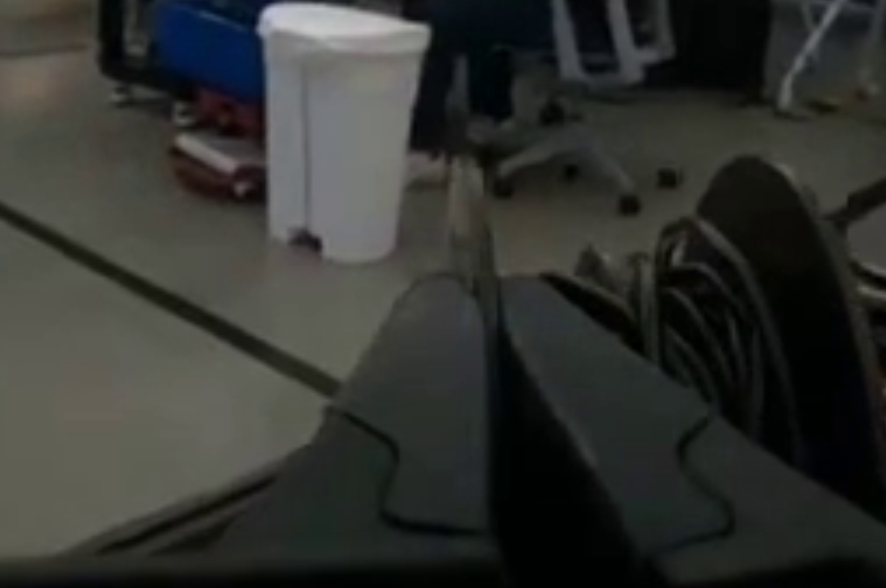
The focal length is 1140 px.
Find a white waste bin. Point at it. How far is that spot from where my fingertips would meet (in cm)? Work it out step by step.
Where the fingertips would meet: pixel (511, 329), depth ~ 11.0 cm
White waste bin: pixel (341, 54), depth ~ 286.5 cm
Forward = object depth - fingertip depth = 286.5 - 11.0 = 275.5 cm
Right of the fingertips ~ -17.4 cm
Down from the fingertips ~ -21.4 cm
Straight-line distance = sqrt(forward**2 + right**2 + down**2) = sqrt(275.5**2 + (-17.4)**2 + (-21.4)**2) = 276.9 cm
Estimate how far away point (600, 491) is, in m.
0.069
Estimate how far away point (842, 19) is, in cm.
521.1
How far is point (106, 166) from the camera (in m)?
3.720
